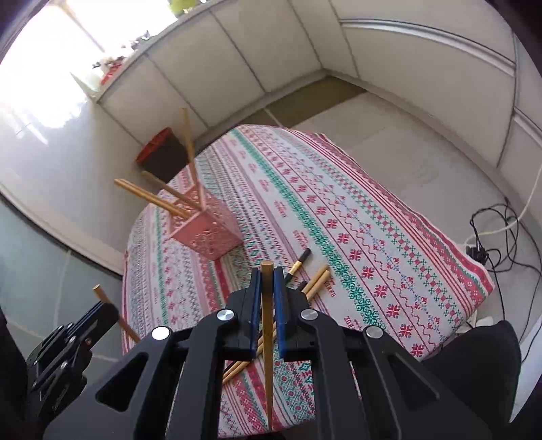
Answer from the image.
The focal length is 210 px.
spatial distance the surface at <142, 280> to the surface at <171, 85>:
1.029 meters
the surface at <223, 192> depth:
0.438 meters
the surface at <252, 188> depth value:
0.398 meters
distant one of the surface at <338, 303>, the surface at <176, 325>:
The surface at <176, 325>
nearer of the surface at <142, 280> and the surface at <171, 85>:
The surface at <142, 280>
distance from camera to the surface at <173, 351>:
0.062 meters
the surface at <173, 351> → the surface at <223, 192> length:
0.399 meters
